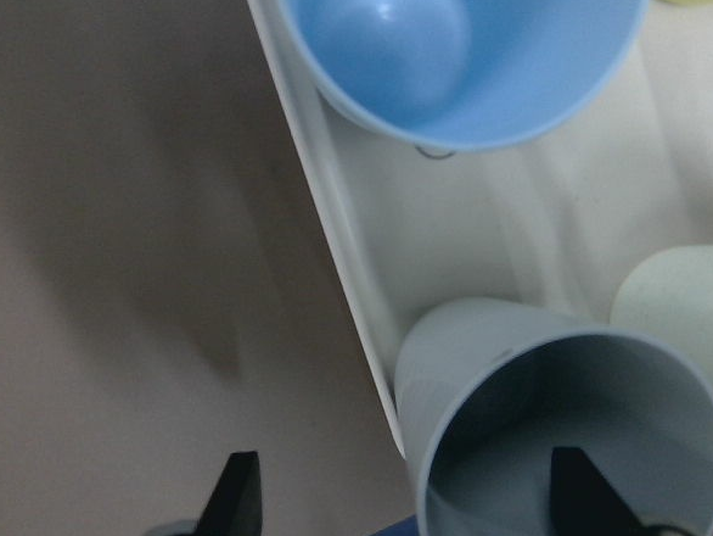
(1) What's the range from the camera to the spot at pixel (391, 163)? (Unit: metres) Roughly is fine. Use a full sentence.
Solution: The spot at pixel (391, 163) lies at roughly 0.19 metres from the camera.
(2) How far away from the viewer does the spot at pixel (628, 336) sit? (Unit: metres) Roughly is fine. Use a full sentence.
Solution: From the lens, the spot at pixel (628, 336) is about 0.15 metres away.
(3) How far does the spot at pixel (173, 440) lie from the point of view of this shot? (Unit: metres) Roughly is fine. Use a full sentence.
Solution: Measured from the camera, the spot at pixel (173, 440) is 0.20 metres away.
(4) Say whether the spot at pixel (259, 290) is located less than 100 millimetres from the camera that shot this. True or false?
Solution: false
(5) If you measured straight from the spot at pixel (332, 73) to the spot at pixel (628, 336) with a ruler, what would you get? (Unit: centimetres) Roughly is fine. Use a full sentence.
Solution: The vector from the spot at pixel (332, 73) to the spot at pixel (628, 336) has a length of 12 centimetres.
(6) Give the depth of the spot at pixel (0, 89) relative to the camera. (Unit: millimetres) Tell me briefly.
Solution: The depth of the spot at pixel (0, 89) is 174 millimetres.
